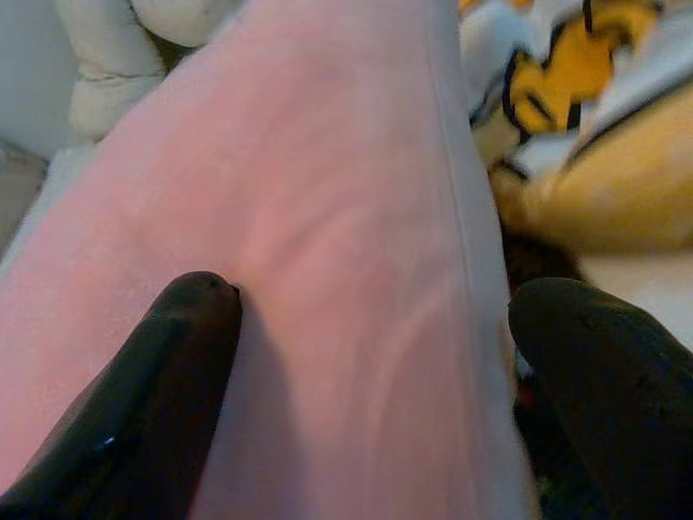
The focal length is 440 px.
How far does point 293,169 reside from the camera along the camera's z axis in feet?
0.392

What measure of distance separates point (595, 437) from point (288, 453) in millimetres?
54

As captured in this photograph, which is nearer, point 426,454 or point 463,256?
point 426,454

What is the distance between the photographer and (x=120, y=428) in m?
0.057

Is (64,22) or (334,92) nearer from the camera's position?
(334,92)

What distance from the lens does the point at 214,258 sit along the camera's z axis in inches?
4.39

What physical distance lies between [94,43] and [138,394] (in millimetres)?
996

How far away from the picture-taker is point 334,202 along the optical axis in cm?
11.3

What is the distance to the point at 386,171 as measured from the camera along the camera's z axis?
120 millimetres

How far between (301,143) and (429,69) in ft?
0.188

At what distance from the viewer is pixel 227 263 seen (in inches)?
4.33

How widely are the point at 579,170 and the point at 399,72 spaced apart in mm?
68

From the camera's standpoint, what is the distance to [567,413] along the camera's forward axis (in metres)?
0.082

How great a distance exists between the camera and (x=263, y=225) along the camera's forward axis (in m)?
0.112

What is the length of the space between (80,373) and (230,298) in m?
0.041

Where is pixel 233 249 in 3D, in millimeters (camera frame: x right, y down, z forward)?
(-28, -2, 111)

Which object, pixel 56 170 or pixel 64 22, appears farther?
pixel 56 170

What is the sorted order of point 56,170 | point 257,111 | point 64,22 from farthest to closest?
point 56,170 > point 64,22 > point 257,111

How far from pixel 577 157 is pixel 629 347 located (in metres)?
0.101

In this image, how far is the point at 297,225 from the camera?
10.9cm

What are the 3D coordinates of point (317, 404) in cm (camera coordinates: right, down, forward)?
(-0.5, 2.8, 8.5)

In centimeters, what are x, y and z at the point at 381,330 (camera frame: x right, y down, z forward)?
(0.7, 1.5, 9.0)

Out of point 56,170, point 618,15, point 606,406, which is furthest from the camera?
point 56,170
